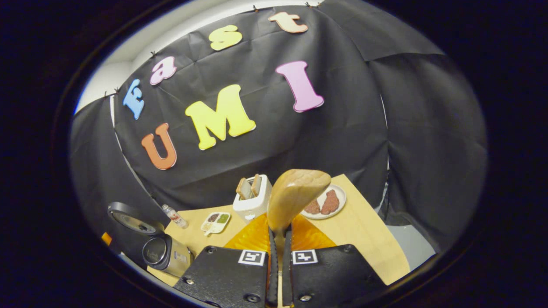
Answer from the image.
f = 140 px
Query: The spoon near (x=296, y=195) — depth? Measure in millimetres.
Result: 86
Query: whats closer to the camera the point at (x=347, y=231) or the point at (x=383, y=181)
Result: point at (x=347, y=231)
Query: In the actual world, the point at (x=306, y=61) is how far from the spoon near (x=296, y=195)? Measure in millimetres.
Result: 818
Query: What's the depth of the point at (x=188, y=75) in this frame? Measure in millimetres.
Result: 625
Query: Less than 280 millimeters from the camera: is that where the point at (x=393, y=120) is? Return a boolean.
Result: false
